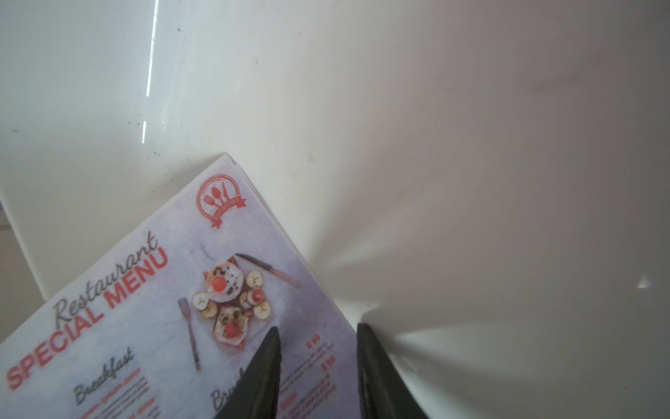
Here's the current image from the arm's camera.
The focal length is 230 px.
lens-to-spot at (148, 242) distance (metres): 0.111
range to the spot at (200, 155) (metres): 0.128
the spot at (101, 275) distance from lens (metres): 0.106
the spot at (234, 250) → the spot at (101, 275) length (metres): 0.061
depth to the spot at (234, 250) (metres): 0.106
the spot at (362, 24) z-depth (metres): 0.062
